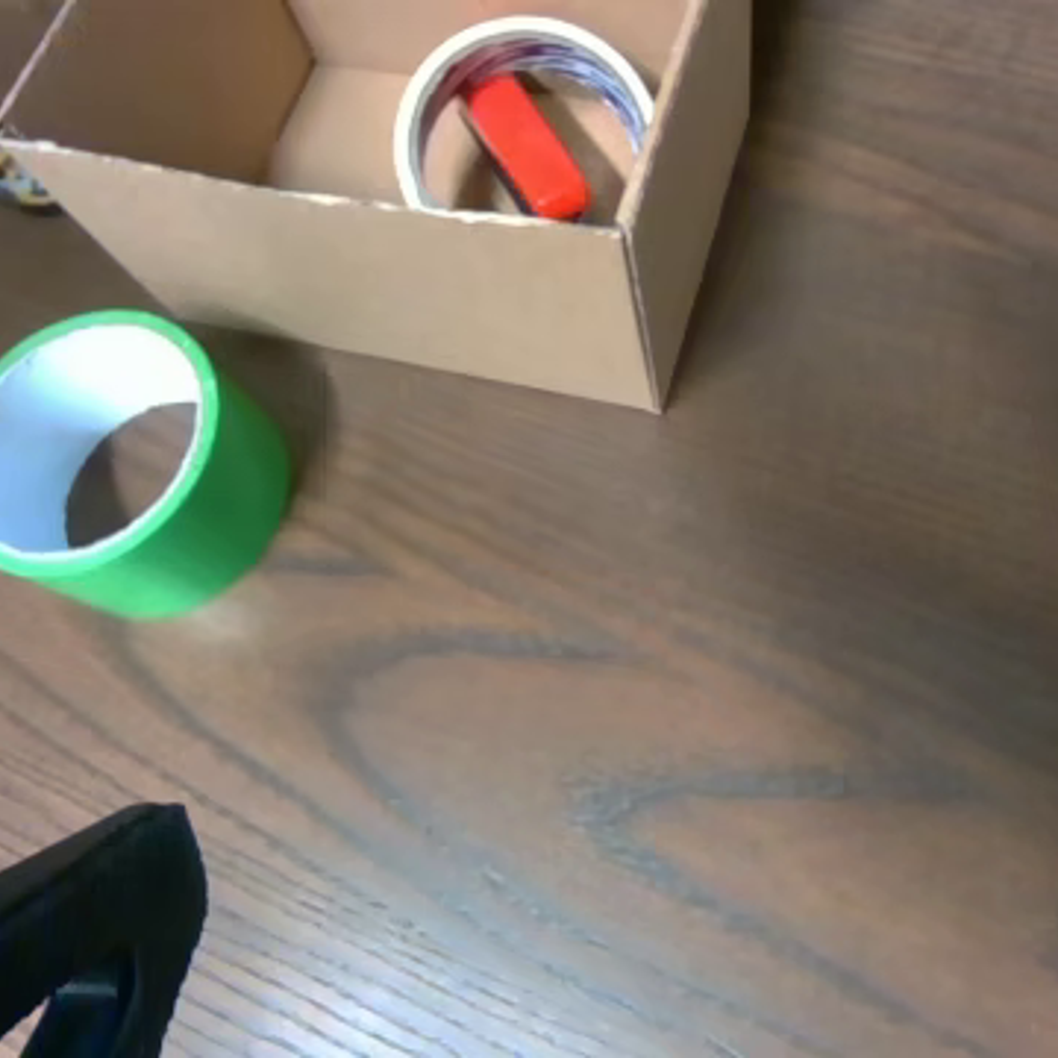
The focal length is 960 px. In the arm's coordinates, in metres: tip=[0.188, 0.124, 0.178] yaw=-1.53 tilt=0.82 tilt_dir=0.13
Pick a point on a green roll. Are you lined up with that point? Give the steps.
Green roll: at (110, 365)
Going straight down, the gripper lands at: (716, 903)
Offset right in the picture ≈ -0.198 m
Offset up in the picture ≈ 0.166 m
Picture right, in the arm's axes = (cos(yaw), sin(yaw)) = (cos(-1.53), sin(-1.53)) = (0.041, -0.999)
Picture up, in the arm's axes = (-sin(yaw), cos(yaw)) = (0.999, 0.041)
Move = offset right × picture right + offset up × picture up = -0.198 × (0.041, -0.999) + 0.166 × (0.999, 0.041) = (0.158, 0.205) m
Goal = tip + move = (0.188, 0.124) + (0.158, 0.205) = (0.346, 0.329) m
Length of the move = √(0.158² + 0.205²) = 0.259 m
Lined up (within 0.02 m)? 0.259 ≥ 0.02, so no
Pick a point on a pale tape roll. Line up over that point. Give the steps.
Pale tape roll: at (580, 48)
Going straight down, the gripper lands at: (716, 903)
Offset right in the picture ≈ -0.038 m
Offset up in the picture ≈ 0.269 m
Picture right, in the arm's axes = (cos(yaw), sin(yaw)) = (cos(-1.53), sin(-1.53)) = (0.041, -0.999)
Picture up, in the arm's axes = (-sin(yaw), cos(yaw)) = (0.999, 0.041)
Move = offset right × picture right + offset up × picture up = -0.038 × (0.041, -0.999) + 0.269 × (0.999, 0.041) = (0.267, 0.049) m
Goal = tip + move = (0.188, 0.124) + (0.267, 0.049) = (0.455, 0.173) m
Length of the move = √(0.267² + 0.049²) = 0.271 m
Lined up already (within 0.02 m)? 0.271 ≥ 0.02, so no
